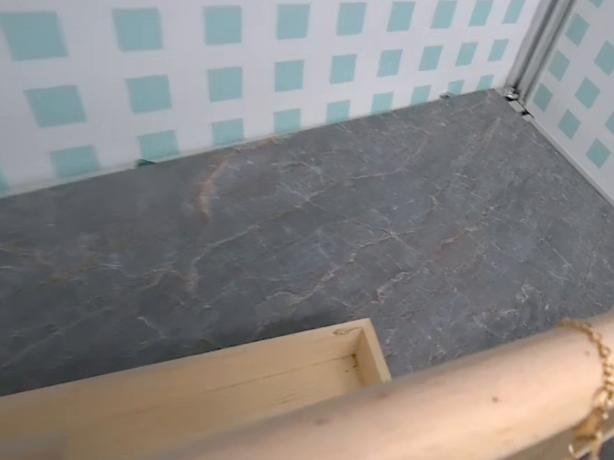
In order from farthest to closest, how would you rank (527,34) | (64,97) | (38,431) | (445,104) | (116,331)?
1. (527,34)
2. (445,104)
3. (64,97)
4. (116,331)
5. (38,431)

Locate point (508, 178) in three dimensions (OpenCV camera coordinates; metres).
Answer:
(0.229, -0.058, 0.501)

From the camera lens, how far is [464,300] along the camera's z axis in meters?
0.387

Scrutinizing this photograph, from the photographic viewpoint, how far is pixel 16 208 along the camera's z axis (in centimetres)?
40.2

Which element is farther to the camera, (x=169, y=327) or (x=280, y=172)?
(x=280, y=172)

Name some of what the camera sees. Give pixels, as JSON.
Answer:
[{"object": "thin gold necklace", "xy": [604, 378]}]

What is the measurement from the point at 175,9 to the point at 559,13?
45.9 cm

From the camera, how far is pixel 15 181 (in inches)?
17.43

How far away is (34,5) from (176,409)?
9.92 inches

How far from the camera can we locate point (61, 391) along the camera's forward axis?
0.933ft

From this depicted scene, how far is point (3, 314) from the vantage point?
352 millimetres

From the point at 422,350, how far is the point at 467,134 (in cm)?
28.8

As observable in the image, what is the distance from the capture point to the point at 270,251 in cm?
40.1

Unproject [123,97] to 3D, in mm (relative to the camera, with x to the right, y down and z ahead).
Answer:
(-131, -93, 434)

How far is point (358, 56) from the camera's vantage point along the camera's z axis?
510mm

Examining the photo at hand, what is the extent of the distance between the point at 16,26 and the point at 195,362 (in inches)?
9.08

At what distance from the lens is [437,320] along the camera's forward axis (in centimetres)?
37.2

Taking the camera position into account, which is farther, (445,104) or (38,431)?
(445,104)
